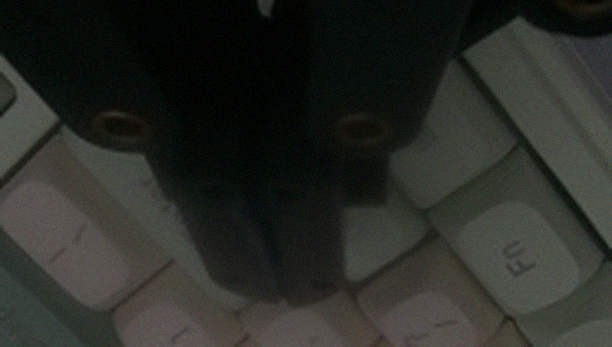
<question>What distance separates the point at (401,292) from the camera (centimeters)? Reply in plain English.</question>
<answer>Maybe 11.0 cm.</answer>
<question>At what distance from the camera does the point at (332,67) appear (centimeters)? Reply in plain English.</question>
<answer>About 6.5 cm.</answer>
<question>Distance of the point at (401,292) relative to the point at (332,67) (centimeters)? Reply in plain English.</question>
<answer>Roughly 5.4 cm.</answer>
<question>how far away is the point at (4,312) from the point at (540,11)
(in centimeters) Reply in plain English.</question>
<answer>It's about 10.2 cm.</answer>
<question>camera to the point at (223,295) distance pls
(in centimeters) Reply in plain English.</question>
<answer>Around 11.8 cm.</answer>
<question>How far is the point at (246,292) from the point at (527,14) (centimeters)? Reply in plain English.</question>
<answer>The distance is about 5.6 cm.</answer>
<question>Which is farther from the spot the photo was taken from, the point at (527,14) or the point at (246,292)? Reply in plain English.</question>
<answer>The point at (246,292) sits farther back.</answer>
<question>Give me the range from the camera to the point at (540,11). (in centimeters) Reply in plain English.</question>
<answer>Roughly 6.2 cm.</answer>
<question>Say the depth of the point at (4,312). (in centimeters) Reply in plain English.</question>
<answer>About 12.4 cm from the camera.</answer>
